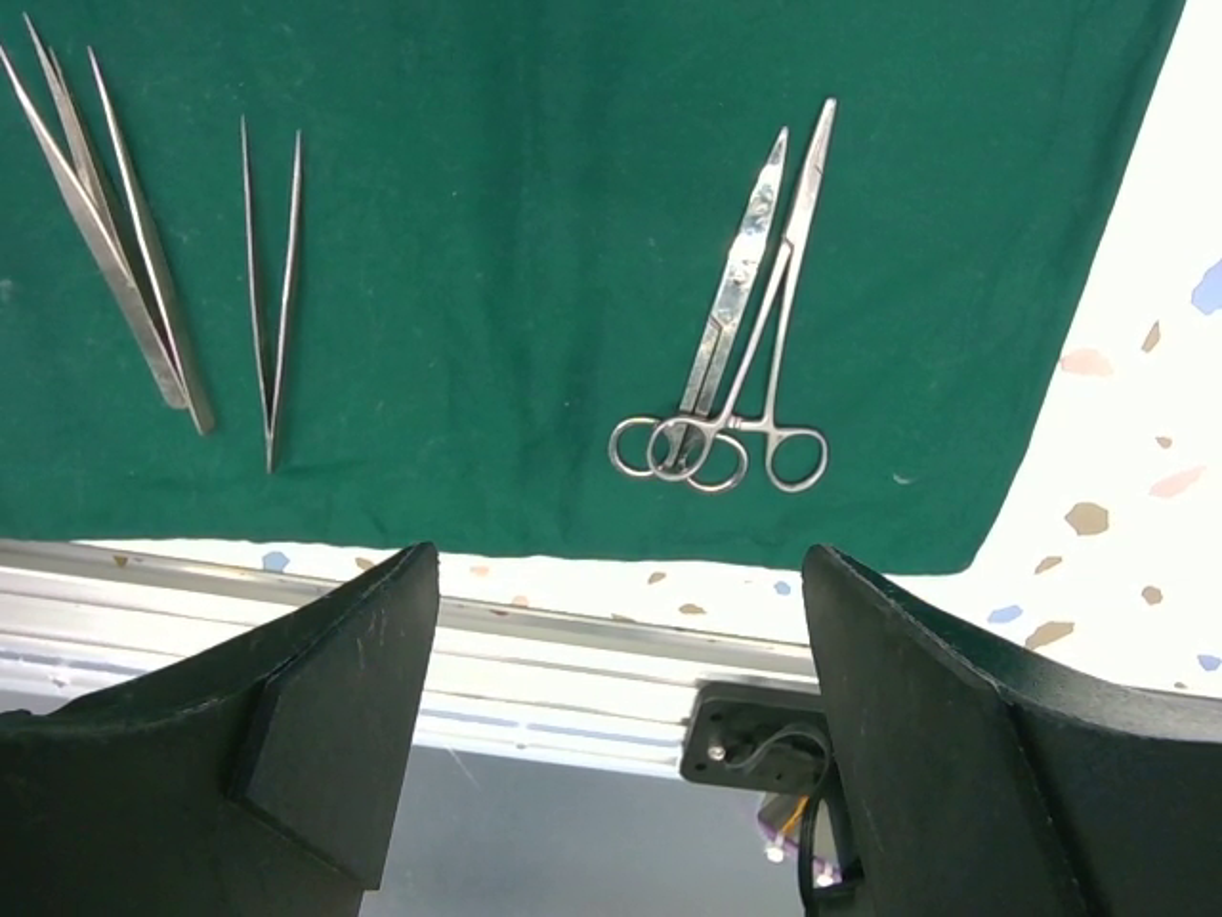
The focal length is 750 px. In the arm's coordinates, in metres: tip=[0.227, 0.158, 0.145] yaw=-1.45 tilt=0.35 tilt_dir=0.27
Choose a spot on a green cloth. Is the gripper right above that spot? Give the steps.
Green cloth: pixel (531, 170)
Going straight down, the gripper lands at: (643, 326)
Gap right in the picture ≈ -0.036 m
Gap up in the picture ≈ 0.052 m
Picture right, in the arm's axes = (cos(yaw), sin(yaw)) = (cos(-1.45), sin(-1.45)) = (0.121, -0.993)
Picture up, in the arm's axes = (-sin(yaw), cos(yaw)) = (0.993, 0.121)
Move = gap right × picture right + gap up × picture up = -0.036 × (0.121, -0.993) + 0.052 × (0.993, 0.121) = (0.047, 0.042) m
Target = tip + move = (0.227, 0.158) + (0.047, 0.042) = (0.274, 0.200) m
Distance to move = √(0.047² + 0.042²) = 0.063 m
Lined up (within 0.02 m)? 0.063 ≥ 0.02, so no
